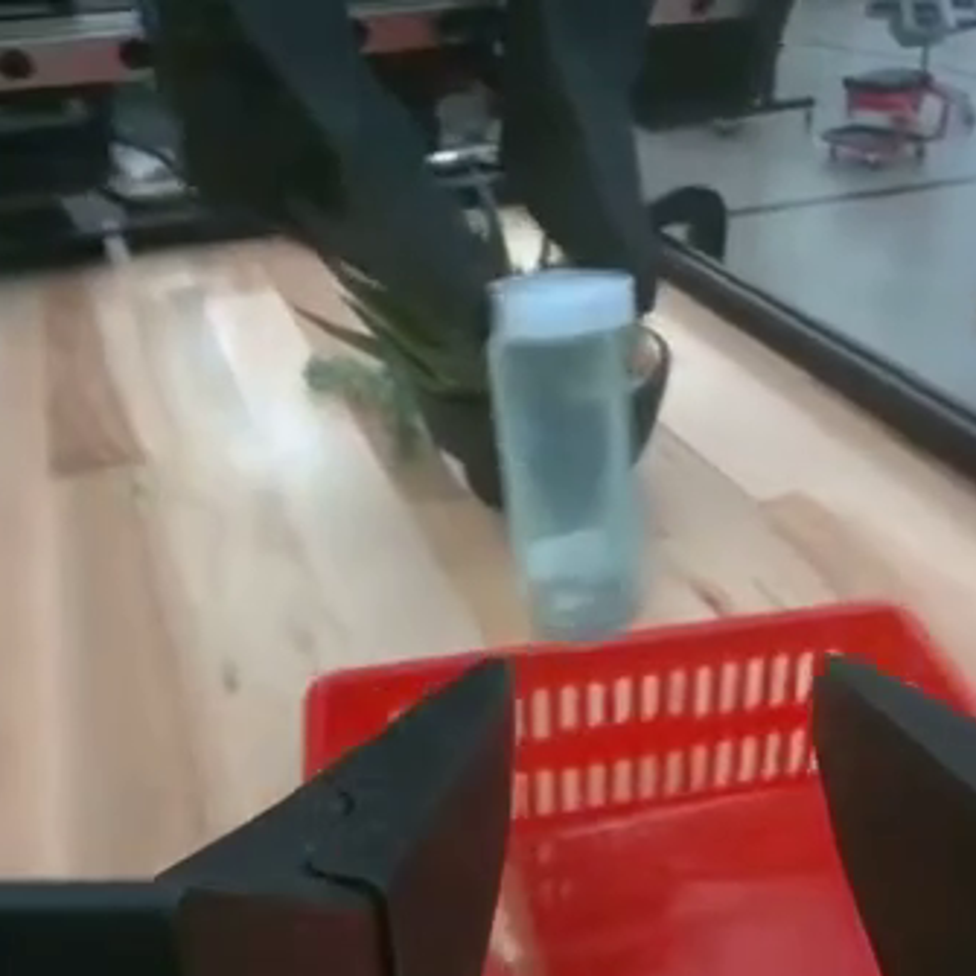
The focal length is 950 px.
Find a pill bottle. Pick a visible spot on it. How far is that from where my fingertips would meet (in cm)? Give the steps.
Where the fingertips would meet: at (668, 692), depth ≈ 10.9 cm
Pill bottle: at (566, 438), depth ≈ 15.7 cm
Forward = object depth − fingertip depth = 15.7 − 10.9 = 4.8 cm
Right of the fingertips ≈ -1.2 cm
Down from the fingertips ≈ -3.4 cm
Straight-line distance = √(forward² + right² + down²) = √(4.8² + (-1.2)² + (-3.4)²) = 6.0 cm
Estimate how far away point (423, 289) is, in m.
0.158
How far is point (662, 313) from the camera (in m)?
0.572
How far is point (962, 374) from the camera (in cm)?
272.7
